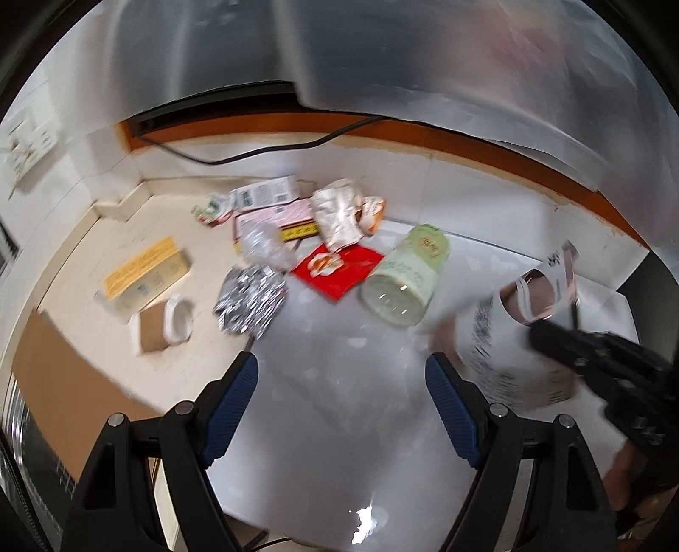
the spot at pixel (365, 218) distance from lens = 28.7 cm
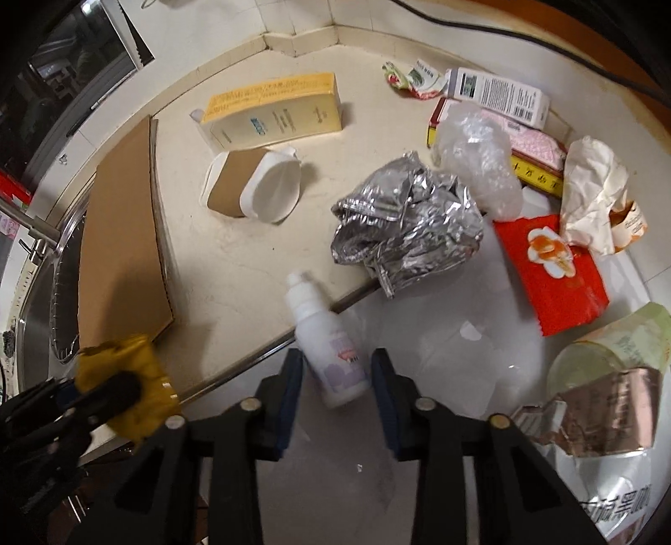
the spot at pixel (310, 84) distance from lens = 15.0 cm
